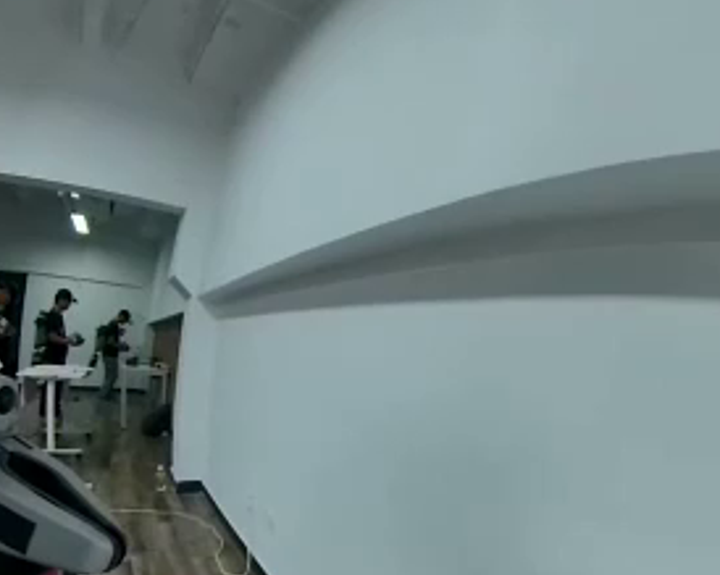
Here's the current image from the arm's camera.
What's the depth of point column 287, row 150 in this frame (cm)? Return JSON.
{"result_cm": 189.9}

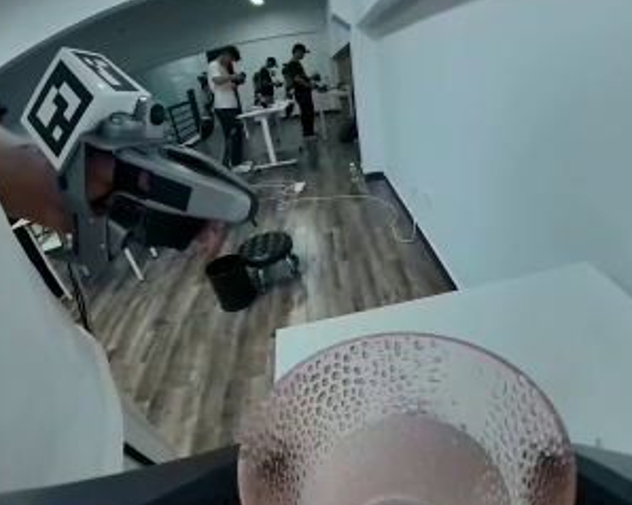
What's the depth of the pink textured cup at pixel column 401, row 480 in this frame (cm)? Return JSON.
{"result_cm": 7.5}

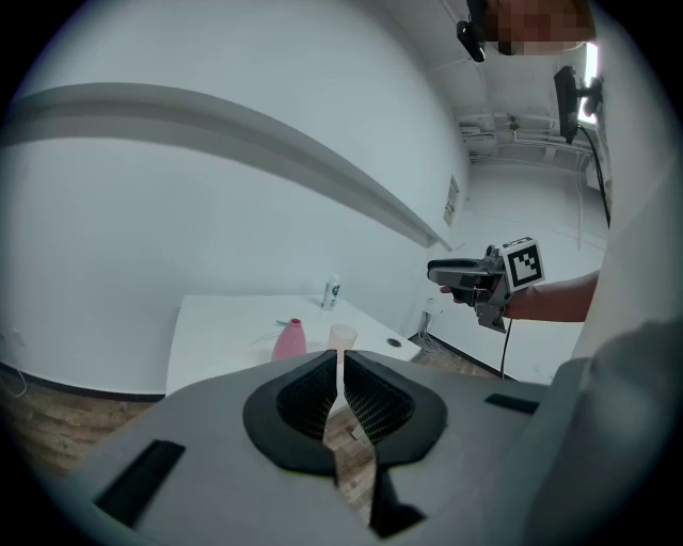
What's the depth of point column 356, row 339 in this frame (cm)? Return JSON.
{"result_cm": 59.1}

